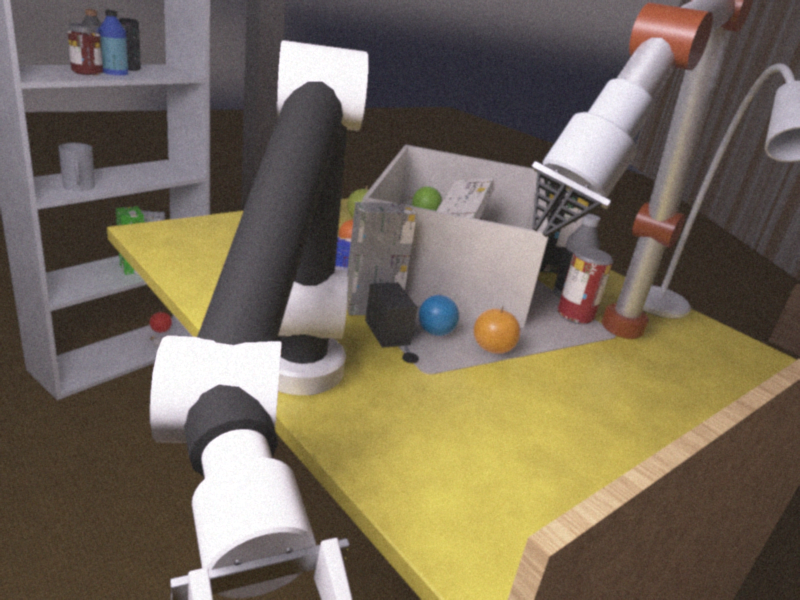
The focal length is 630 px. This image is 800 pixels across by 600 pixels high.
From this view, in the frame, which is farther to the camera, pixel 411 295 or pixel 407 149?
pixel 407 149

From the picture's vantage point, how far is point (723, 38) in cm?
82.9

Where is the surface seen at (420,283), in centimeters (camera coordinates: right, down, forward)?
(3.5, -2.8, 106.3)

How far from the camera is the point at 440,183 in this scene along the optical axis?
1385mm

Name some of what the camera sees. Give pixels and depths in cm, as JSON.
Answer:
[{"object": "can", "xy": [584, 285], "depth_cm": 106.9}, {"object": "box", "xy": [378, 249], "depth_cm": 97.5}]

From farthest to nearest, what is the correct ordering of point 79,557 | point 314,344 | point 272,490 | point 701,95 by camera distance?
1. point 79,557
2. point 701,95
3. point 314,344
4. point 272,490

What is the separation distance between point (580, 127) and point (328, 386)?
444 millimetres

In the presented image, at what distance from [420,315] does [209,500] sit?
0.582m

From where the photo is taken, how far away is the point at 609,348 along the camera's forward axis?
3.440 feet

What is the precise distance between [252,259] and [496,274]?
535 mm

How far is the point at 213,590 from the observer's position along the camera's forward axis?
0.411 metres

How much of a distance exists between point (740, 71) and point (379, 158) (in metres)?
2.630

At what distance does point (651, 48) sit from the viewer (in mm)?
628

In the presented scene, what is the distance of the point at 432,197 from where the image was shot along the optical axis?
129.3 centimetres

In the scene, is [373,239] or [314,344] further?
[373,239]

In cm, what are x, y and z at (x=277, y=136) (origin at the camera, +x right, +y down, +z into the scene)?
(-13.0, -17.4, 67.1)

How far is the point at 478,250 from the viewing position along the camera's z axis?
40.12 inches

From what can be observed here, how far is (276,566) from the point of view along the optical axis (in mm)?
422
